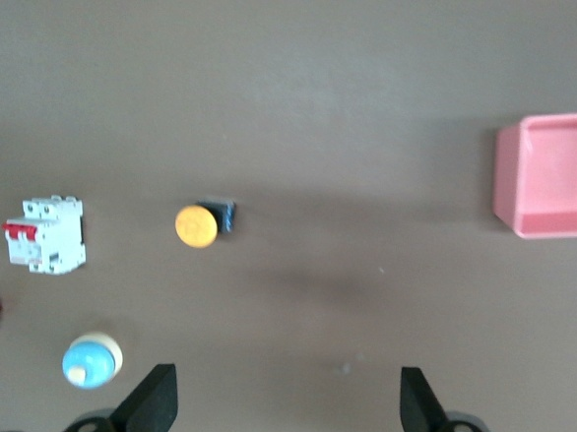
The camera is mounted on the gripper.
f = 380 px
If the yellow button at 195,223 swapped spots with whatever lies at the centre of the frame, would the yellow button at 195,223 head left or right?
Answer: right
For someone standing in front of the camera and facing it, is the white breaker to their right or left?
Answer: right
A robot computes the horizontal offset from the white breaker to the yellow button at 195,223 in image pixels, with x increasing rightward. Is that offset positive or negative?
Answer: positive
